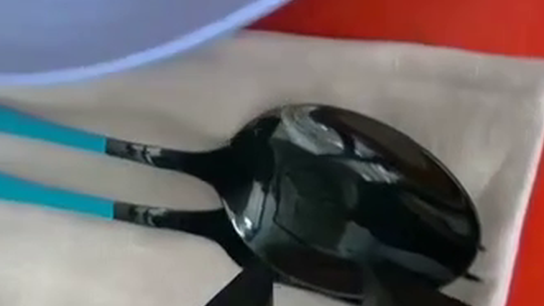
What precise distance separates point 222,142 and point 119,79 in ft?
0.11

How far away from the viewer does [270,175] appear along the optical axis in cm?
12.6

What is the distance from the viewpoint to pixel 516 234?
119 millimetres

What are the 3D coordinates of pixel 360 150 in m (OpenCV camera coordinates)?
(0.020, 0.000, 0.119)

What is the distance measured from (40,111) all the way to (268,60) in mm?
67

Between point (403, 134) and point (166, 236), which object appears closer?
point (403, 134)

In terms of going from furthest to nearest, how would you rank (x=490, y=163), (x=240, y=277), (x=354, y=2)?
(x=354, y=2), (x=490, y=163), (x=240, y=277)

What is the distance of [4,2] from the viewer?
0.508ft

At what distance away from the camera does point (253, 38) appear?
0.14 m

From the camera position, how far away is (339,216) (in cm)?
11.8

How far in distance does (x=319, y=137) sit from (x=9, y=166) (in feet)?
0.30

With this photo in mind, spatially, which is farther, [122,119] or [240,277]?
[122,119]

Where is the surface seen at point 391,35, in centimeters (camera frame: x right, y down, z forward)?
(3.0, -3.0, 13.9)

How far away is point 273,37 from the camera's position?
0.454 ft

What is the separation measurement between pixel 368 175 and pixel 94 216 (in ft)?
0.26

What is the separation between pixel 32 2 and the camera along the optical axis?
0.505 feet

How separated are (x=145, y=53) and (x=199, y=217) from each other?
0.05 meters

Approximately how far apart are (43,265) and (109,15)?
0.07 m

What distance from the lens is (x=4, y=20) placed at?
0.496 feet

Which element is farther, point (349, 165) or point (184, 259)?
point (184, 259)

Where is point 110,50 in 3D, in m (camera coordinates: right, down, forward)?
(-0.037, -0.024, 0.125)

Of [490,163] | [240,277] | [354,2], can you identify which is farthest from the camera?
[354,2]

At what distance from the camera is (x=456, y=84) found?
4.83 inches
